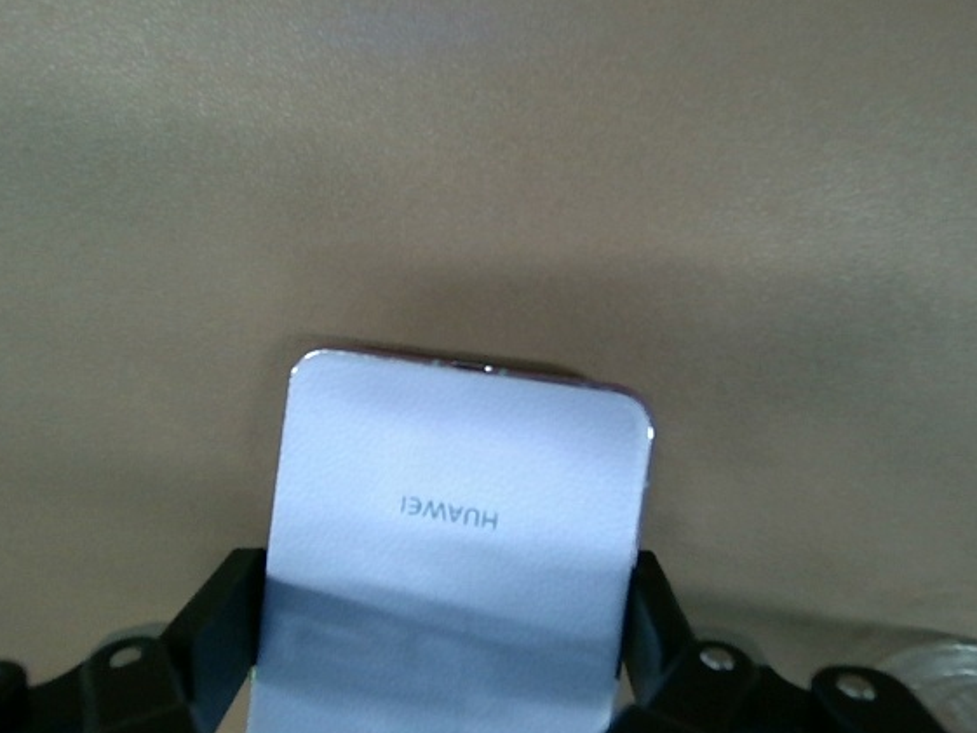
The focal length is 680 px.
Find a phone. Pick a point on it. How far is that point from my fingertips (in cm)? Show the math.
Where the fingertips would meet: at (449, 575), depth ≈ 16.4 cm
Phone: at (460, 500), depth ≈ 13.5 cm
Ahead = object depth − fingertip depth = 13.5 − 16.4 = -2.9 cm
Right of the fingertips ≈ 0.4 cm
Down from the fingertips ≈ -2.6 cm
Total distance = √(ahead² + right² + down²) = √((-2.9)² + 0.4² + (-2.6)²) = 3.9 cm
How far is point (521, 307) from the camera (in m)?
0.148
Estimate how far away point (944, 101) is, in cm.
13.9
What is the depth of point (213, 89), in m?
0.139
